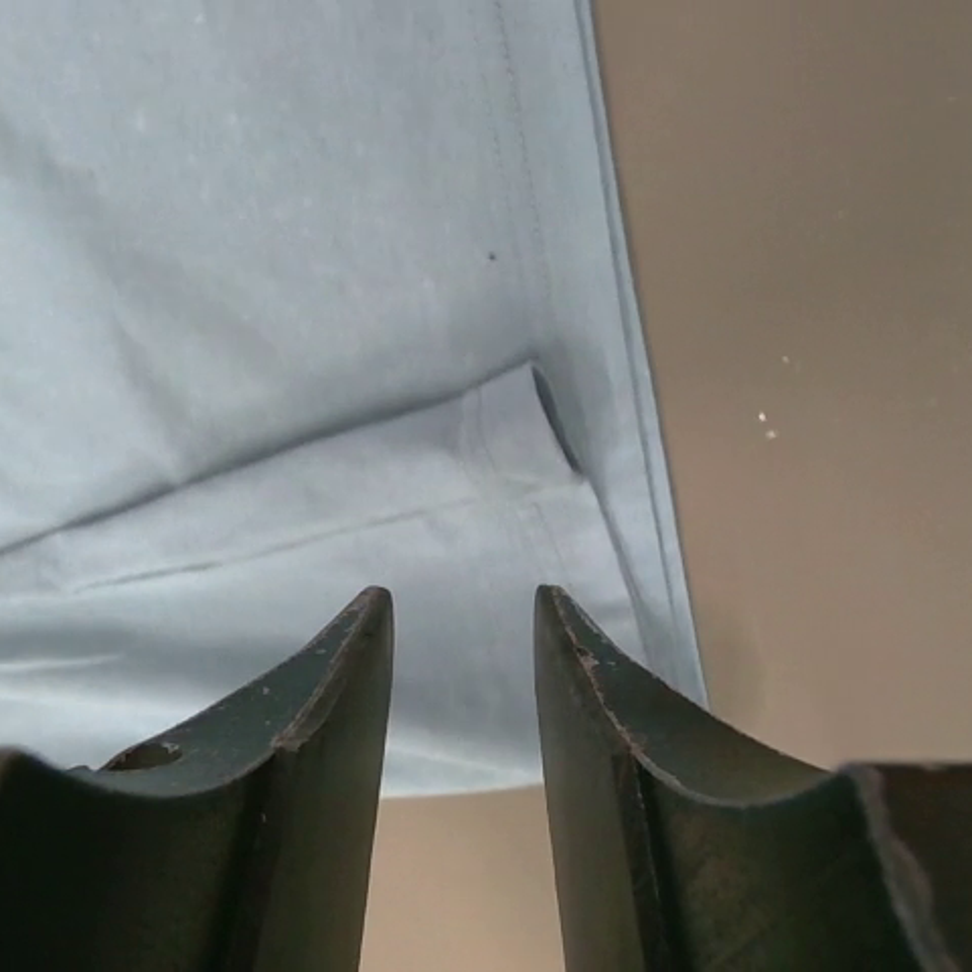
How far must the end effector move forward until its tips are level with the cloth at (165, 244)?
10.7 centimeters
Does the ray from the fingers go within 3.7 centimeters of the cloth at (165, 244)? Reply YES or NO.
NO
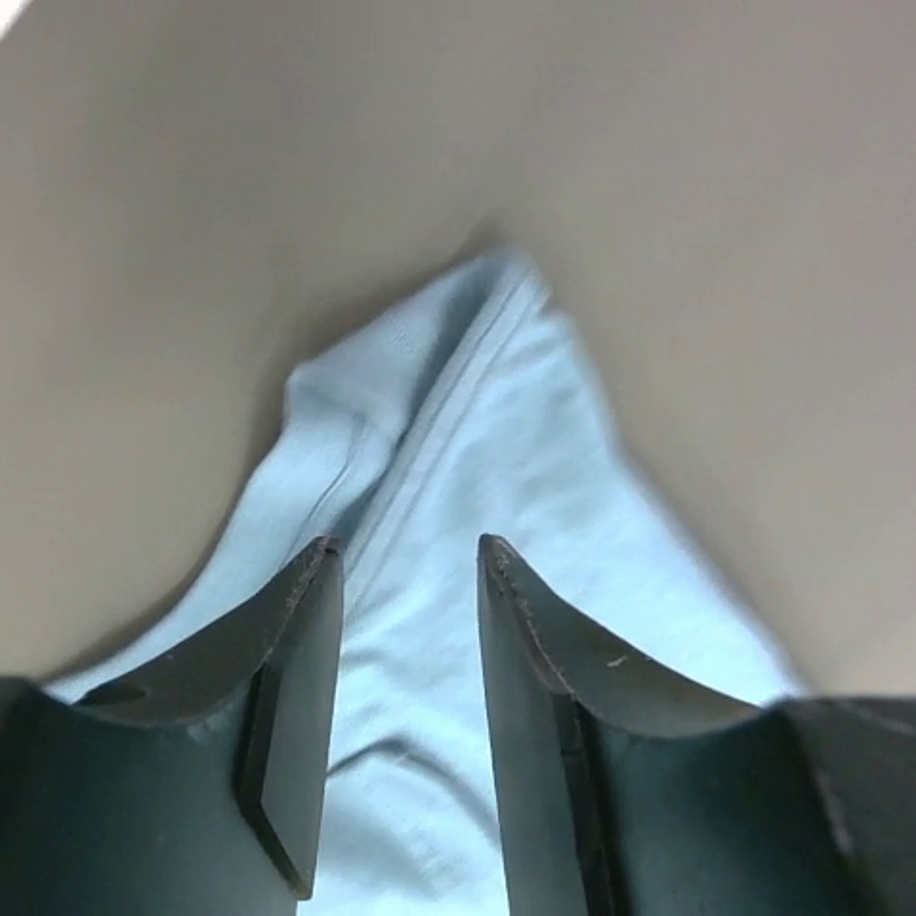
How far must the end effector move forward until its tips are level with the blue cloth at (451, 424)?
5.1 centimeters
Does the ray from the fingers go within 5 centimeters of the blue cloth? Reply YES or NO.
YES
